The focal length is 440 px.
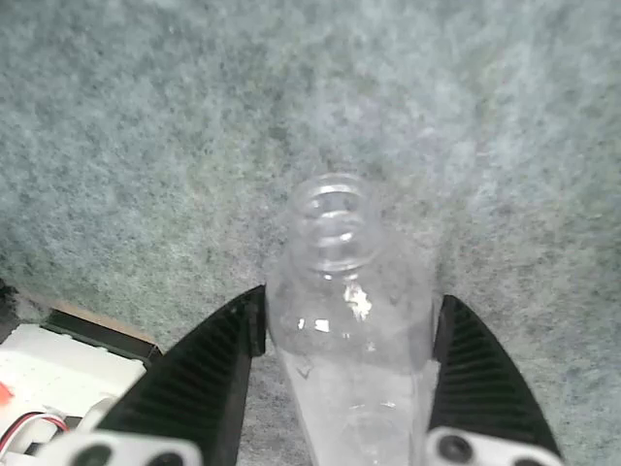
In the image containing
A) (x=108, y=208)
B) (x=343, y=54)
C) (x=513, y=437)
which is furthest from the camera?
(x=108, y=208)

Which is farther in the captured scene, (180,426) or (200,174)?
(200,174)

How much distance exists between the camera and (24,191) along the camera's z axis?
15.9 centimetres

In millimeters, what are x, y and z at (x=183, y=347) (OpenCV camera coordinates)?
(-29, 28, 105)

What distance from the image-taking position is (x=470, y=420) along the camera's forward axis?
0.270 feet

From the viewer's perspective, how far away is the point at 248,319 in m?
0.12

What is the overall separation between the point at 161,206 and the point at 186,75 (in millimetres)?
48

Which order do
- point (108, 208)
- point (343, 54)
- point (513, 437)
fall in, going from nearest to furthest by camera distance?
point (513, 437), point (343, 54), point (108, 208)

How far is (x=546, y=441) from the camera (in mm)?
79

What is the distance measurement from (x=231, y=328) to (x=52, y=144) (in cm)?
8.9

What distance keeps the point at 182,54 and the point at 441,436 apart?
0.11 m

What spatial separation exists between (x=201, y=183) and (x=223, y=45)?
45 millimetres

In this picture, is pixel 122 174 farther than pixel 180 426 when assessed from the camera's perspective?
Yes

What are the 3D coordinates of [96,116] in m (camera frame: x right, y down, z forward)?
(-0.065, -0.036, 0.137)

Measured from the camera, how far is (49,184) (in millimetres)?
156

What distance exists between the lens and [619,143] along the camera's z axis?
11.6 centimetres

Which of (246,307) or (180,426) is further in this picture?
(246,307)

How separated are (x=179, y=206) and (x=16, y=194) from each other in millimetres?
63

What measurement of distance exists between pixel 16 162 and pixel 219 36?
0.09 meters

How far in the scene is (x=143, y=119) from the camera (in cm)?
13.5

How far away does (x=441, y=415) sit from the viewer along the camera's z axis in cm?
8.4

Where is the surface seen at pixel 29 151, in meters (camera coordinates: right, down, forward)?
(-0.093, -0.027, 0.149)

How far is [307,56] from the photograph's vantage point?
0.381 ft
